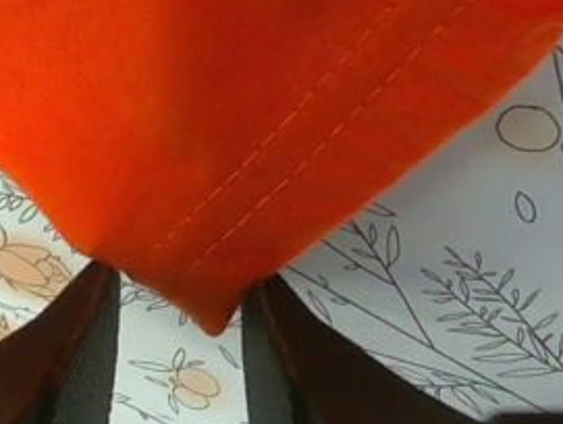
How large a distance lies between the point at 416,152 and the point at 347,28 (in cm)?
2.1

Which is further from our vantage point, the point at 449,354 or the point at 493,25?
the point at 449,354

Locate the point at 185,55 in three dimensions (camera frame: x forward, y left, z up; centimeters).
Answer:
(12.0, 1.4, 2.3)

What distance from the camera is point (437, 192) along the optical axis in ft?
0.424

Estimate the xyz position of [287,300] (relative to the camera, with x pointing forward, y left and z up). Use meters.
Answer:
(0.118, -0.001, -0.012)

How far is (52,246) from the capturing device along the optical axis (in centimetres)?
16.4

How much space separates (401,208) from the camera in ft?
0.437

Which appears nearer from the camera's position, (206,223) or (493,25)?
(493,25)

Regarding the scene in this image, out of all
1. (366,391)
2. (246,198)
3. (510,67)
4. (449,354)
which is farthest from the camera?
(449,354)

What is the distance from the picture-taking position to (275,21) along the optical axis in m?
0.114

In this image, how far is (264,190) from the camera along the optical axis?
12.9 centimetres

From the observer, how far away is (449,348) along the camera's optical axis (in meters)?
0.153

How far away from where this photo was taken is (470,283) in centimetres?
14.1

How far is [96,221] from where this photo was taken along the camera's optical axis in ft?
0.465

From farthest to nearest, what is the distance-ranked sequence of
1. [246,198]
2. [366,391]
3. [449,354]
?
[449,354]
[246,198]
[366,391]

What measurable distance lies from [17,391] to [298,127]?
5.8cm

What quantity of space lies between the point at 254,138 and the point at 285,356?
0.131 feet

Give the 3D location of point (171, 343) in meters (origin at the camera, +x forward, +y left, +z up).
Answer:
(0.176, 0.024, -0.028)

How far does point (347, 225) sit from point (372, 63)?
3.5 centimetres

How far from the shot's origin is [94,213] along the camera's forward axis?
141mm

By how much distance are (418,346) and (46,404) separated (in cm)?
8.9

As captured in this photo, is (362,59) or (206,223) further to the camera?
(206,223)
